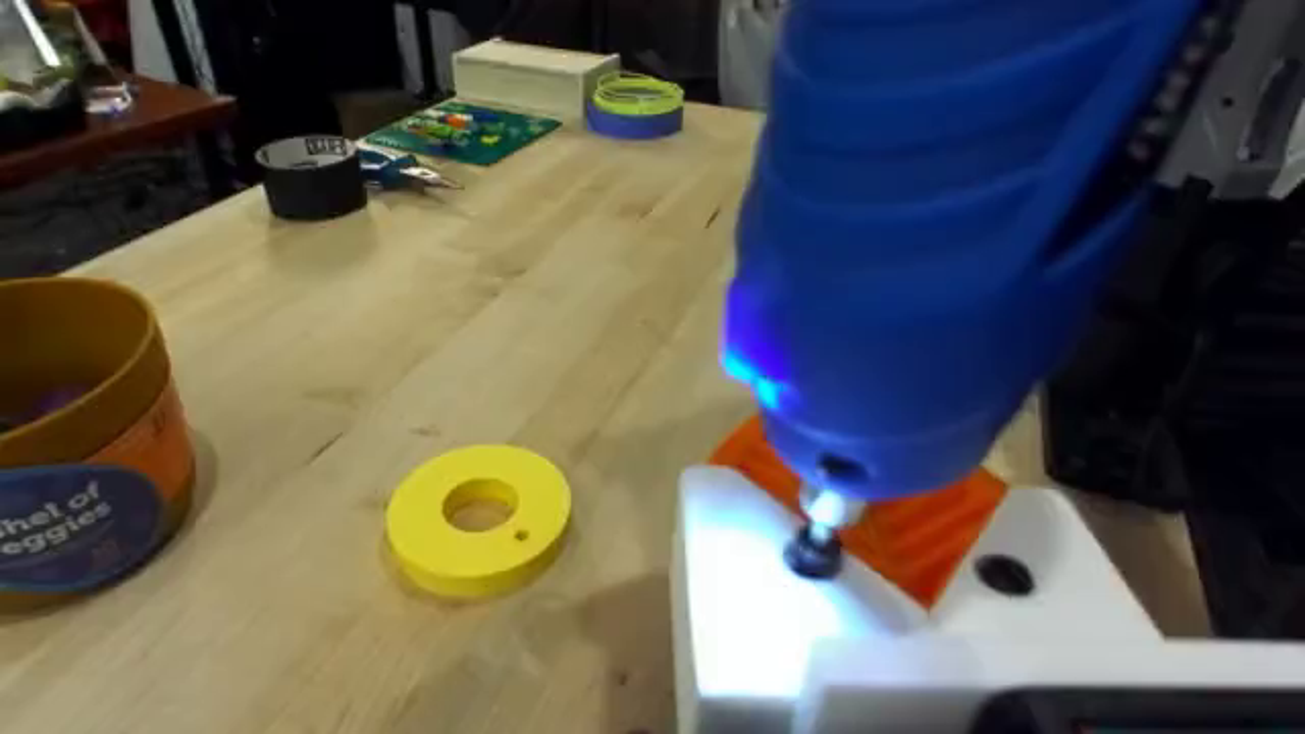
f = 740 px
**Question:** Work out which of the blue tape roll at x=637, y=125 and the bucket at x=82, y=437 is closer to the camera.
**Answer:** The bucket.

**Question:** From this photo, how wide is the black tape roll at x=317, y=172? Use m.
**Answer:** 0.082 metres.

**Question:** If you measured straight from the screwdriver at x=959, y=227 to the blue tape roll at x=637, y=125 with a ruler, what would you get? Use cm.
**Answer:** 80.6 centimetres.

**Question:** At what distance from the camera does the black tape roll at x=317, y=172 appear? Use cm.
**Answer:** 64.1 centimetres.

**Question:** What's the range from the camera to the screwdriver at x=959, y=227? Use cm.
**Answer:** 10.2 centimetres.

